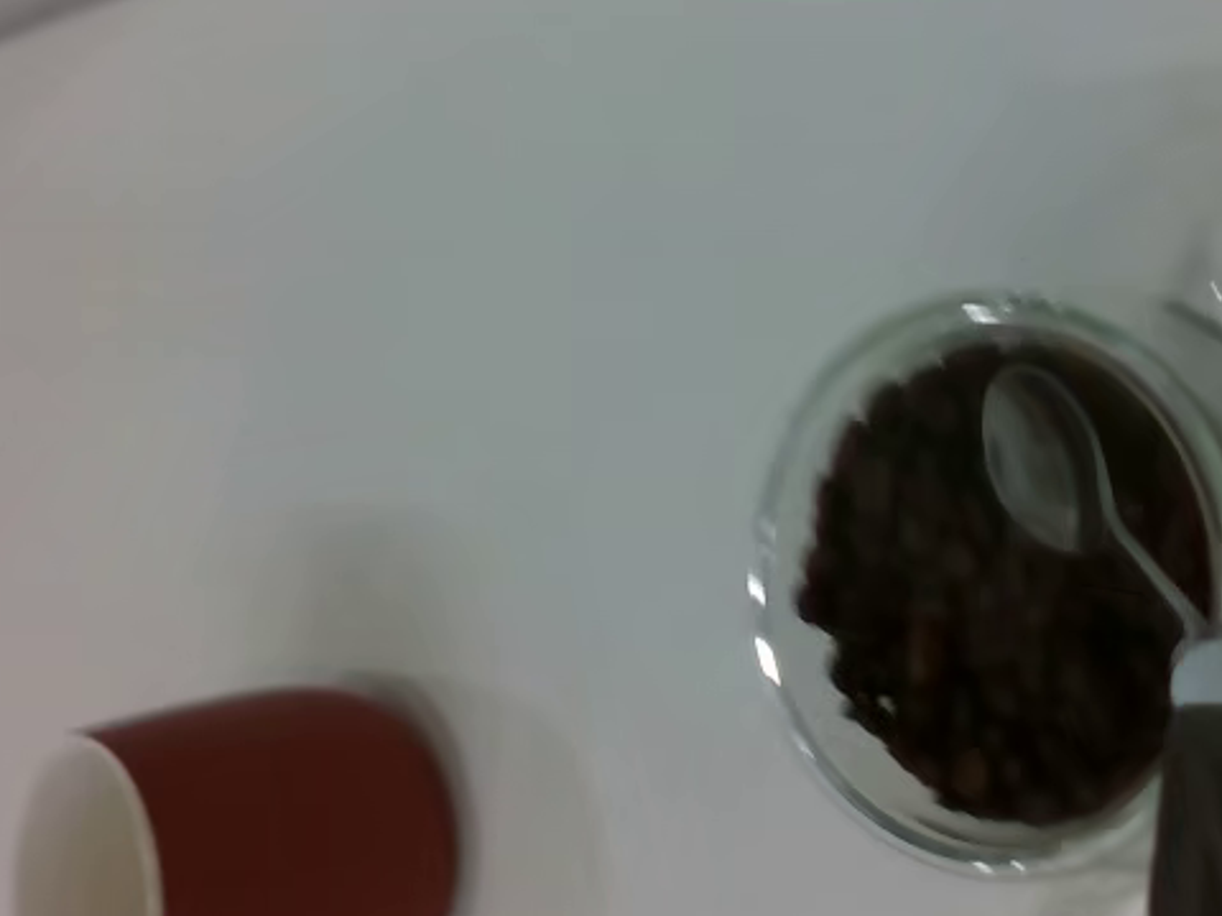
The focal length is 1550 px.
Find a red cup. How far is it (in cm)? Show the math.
Location: (261, 840)
Opposite edges: (21, 840), (455, 840)
Apparent size = 455 - 21 = 434 px
Actual size: about 11.0 cm
Distance = focal length * actual size / apparent size = 1550 * 11.0 / 434 = 39.3 cm
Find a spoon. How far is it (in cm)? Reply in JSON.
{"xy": [1044, 455], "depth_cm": 23.2}
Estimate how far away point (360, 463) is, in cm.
46.5
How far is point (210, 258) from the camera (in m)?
0.53
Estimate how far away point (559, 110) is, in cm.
41.9
